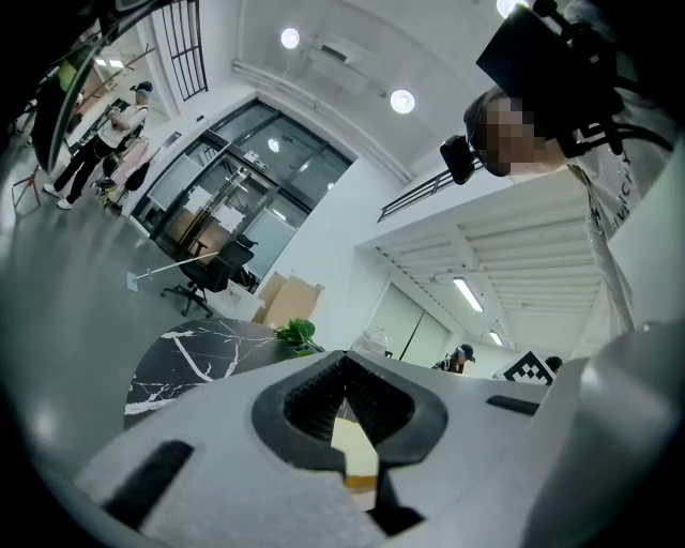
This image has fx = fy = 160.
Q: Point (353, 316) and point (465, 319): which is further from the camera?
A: Point (465, 319) is further away.
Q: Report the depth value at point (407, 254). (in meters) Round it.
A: The camera is 3.2m from point (407, 254).
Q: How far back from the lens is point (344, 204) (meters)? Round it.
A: 3.5m, roughly.
